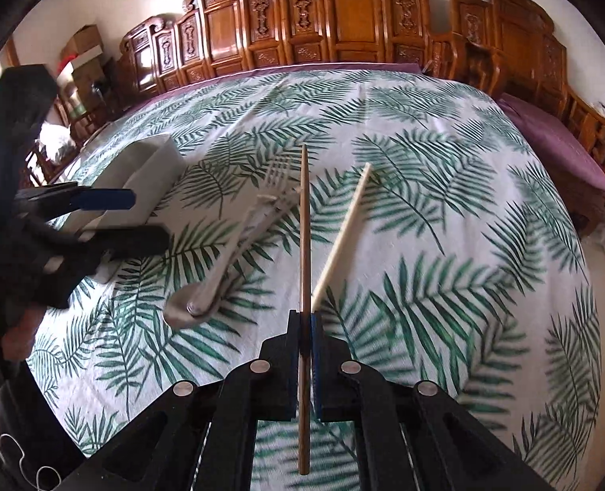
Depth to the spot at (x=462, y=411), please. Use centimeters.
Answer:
5.0 cm from the camera.
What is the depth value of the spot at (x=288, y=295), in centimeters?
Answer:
That's 17.6 cm.
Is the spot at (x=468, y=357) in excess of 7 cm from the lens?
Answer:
yes
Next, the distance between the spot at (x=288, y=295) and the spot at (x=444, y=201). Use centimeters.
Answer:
Roughly 17.0 cm in a straight line.
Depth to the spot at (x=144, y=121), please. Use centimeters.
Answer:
I'd estimate 53.8 cm.
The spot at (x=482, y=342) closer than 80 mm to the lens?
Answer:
no
